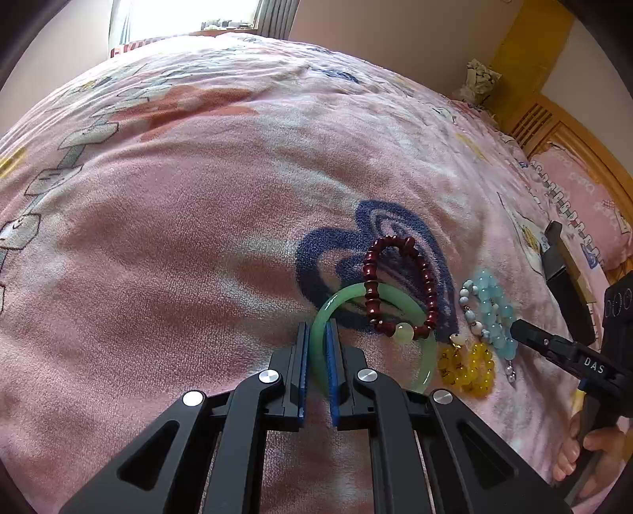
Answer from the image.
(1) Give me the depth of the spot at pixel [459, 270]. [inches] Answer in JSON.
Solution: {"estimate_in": 7.0}
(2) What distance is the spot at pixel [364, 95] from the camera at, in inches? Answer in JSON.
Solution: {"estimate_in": 15.2}
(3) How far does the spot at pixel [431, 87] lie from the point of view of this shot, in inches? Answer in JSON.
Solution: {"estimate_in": 49.0}
